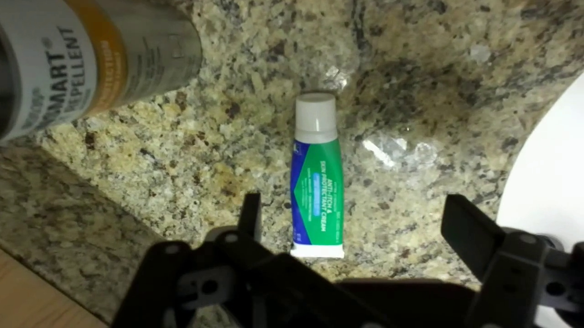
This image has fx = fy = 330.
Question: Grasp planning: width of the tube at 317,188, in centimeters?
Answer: ~3.1 centimeters

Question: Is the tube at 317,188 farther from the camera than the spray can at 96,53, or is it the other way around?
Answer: The tube

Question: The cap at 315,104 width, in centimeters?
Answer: ~2.2 centimeters

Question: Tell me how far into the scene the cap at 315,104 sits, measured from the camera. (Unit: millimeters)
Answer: ~184 millimeters

